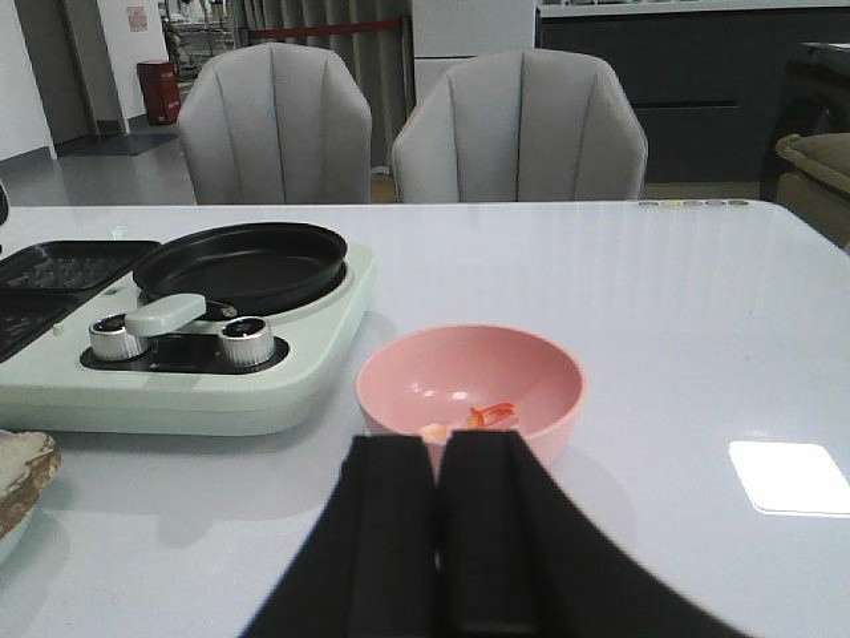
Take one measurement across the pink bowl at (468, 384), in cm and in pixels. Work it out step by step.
True span ≈ 12.5 cm
Opposite edges: (359, 399), (583, 389)
Span in pixels = √((583 - 359)² + (399 - 389)²) = 224 px
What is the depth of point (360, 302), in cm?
50.4
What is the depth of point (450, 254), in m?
0.728
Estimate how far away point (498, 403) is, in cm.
42.5
